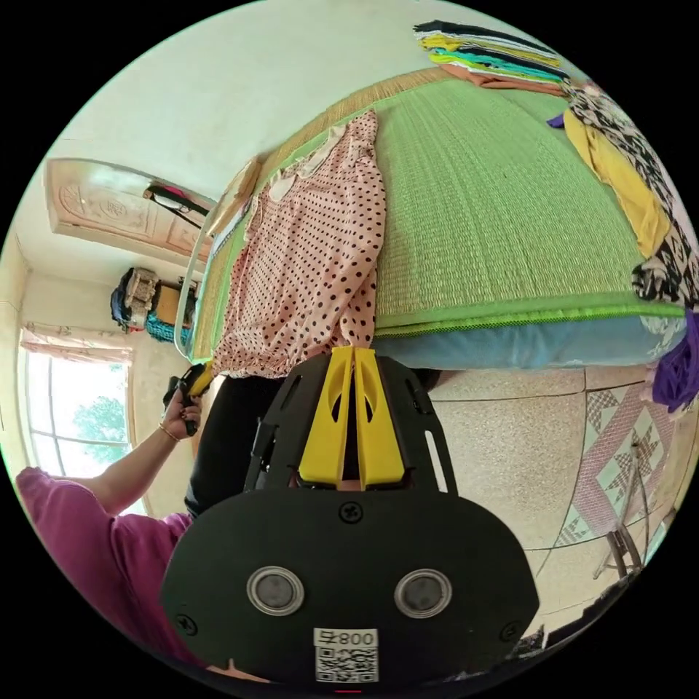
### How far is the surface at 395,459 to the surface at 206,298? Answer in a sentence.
The actual distance between the surface at 395,459 and the surface at 206,298 is close to 41.7 in.

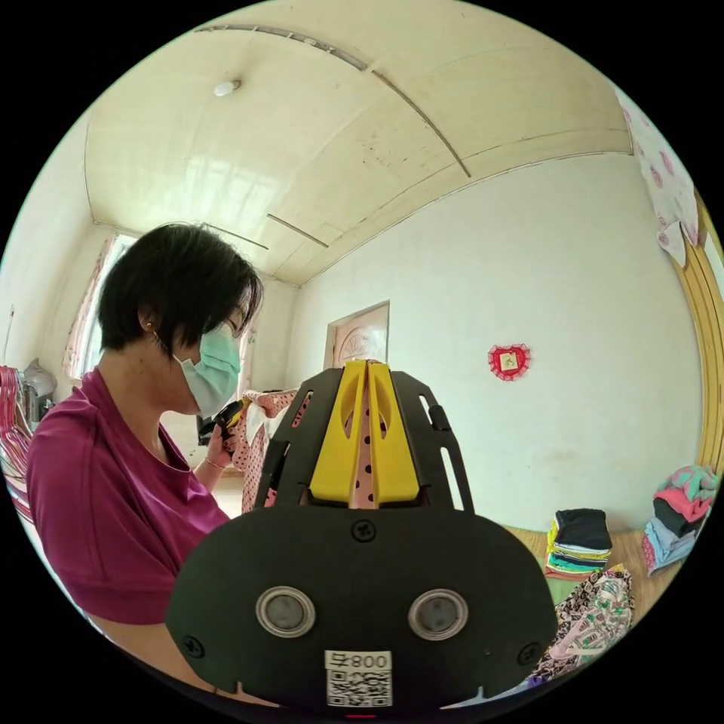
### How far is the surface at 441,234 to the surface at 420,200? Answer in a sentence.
The actual distance between the surface at 441,234 and the surface at 420,200 is close to 21.2 in.

